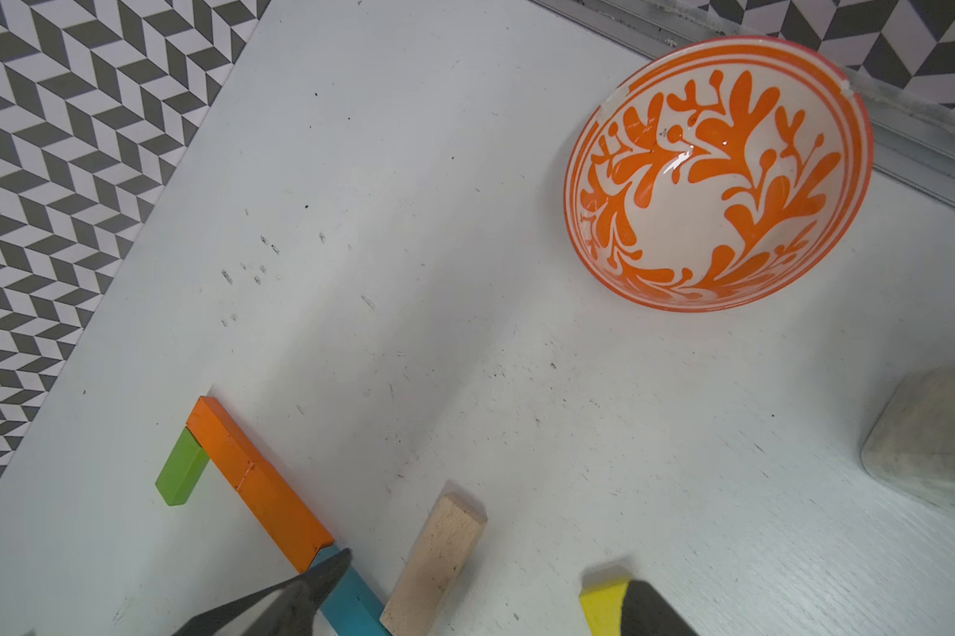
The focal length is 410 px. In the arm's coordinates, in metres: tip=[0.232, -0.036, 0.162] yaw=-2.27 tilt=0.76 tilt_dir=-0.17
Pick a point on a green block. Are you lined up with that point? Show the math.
Green block: pixel (182, 467)
Spot straight below the gripper: (563, 513)
Offset right in the picture ≈ -0.312 m
Offset up in the picture ≈ 0.014 m
Picture right, in the arm's axes = (cos(yaw), sin(yaw)) = (cos(-2.27), sin(-2.27)) = (-0.644, -0.765)
Picture up, in the arm's axes = (-sin(yaw), cos(yaw)) = (0.765, -0.644)
Move = offset right × picture right + offset up × picture up = -0.312 × (-0.644, -0.765) + 0.014 × (0.765, -0.644) = (0.212, 0.230) m
Target = tip + move = (0.232, -0.036) + (0.212, 0.230) = (0.444, 0.194) m
Distance to move = √(0.212² + 0.230²) = 0.313 m
Lined up (within 0.02 m)? 0.313 ≥ 0.02, so no
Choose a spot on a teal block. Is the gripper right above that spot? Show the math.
Teal block: pixel (357, 611)
Spot straight below the gripper: (563, 513)
Offset right in the picture ≈ -0.129 m
Offset up in the picture ≈ -0.065 m
Picture right, in the arm's axes = (cos(yaw), sin(yaw)) = (cos(-2.27), sin(-2.27)) = (-0.644, -0.765)
Picture up, in the arm's axes = (-sin(yaw), cos(yaw)) = (0.765, -0.644)
Move = offset right × picture right + offset up × picture up = -0.129 × (-0.644, -0.765) + (-0.065) × (0.765, -0.644) = (0.033, 0.141) m
Target = tip + move = (0.232, -0.036) + (0.033, 0.141) = (0.265, 0.105) m
Distance to move = √(0.033² + 0.141²) = 0.145 m
Lined up (within 0.02 m)? 0.145 ≥ 0.02, so no
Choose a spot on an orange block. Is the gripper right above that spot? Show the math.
Orange block: pixel (255, 482)
Spot straight below the gripper: (563, 513)
Offset right in the picture ≈ -0.224 m
Offset up in the picture ≈ 0.007 m
Picture right, in the arm's axes = (cos(yaw), sin(yaw)) = (cos(-2.27), sin(-2.27)) = (-0.644, -0.765)
Picture up, in the arm's axes = (-sin(yaw), cos(yaw)) = (0.765, -0.644)
Move = offset right × picture right + offset up × picture up = -0.224 × (-0.644, -0.765) + 0.007 × (0.765, -0.644) = (0.150, 0.167) m
Target = tip + move = (0.232, -0.036) + (0.150, 0.167) = (0.382, 0.131) m
Distance to move = √(0.150² + 0.167²) = 0.224 m
Lined up (within 0.02 m)? 0.224 ≥ 0.02, so no
